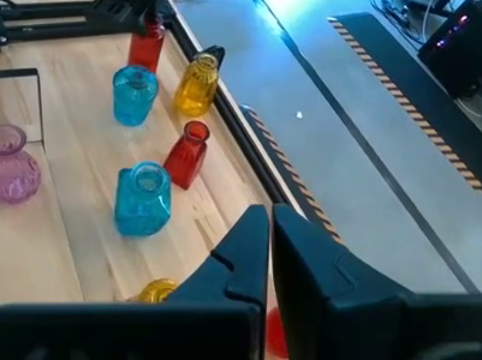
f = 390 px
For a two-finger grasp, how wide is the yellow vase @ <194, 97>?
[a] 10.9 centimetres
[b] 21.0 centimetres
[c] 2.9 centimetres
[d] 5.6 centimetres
[d] 5.6 centimetres
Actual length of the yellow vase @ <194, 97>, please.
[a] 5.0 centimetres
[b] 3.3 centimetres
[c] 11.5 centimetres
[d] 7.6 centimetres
[c] 11.5 centimetres
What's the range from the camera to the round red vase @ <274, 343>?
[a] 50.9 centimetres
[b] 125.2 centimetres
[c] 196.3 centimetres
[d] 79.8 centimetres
[a] 50.9 centimetres
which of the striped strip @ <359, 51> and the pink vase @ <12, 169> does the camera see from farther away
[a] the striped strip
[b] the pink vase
[a] the striped strip
